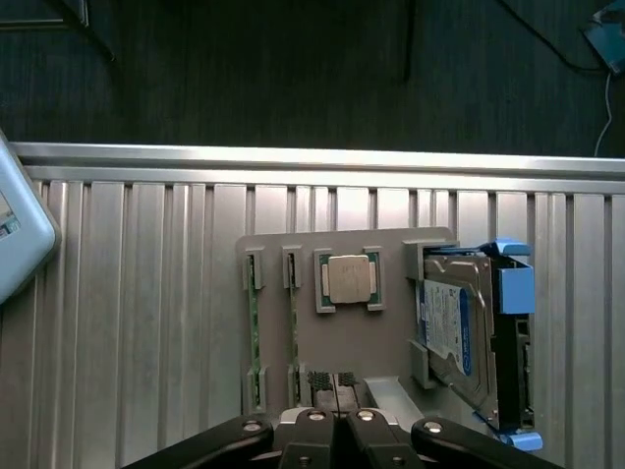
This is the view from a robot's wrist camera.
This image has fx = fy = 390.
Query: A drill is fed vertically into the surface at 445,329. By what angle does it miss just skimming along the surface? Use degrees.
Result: ~1 degree
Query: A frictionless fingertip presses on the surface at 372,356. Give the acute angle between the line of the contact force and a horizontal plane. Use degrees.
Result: ~89 degrees
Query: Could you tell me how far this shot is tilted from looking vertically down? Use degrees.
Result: ~3 degrees
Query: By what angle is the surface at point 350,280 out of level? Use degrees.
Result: ~1 degree
